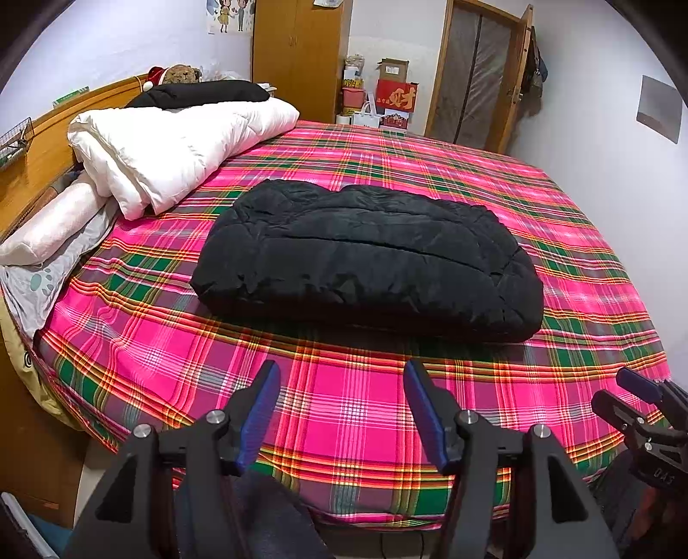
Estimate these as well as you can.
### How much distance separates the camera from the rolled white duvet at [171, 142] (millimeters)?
496 millimeters

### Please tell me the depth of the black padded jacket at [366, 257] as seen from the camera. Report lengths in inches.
11.6 inches

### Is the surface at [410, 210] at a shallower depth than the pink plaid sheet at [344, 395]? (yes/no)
no

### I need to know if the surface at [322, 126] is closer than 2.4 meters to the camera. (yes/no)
yes

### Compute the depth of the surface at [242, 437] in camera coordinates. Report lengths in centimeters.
6.9 centimeters

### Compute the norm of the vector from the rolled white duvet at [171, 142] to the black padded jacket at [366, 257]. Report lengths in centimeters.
61.9 centimeters

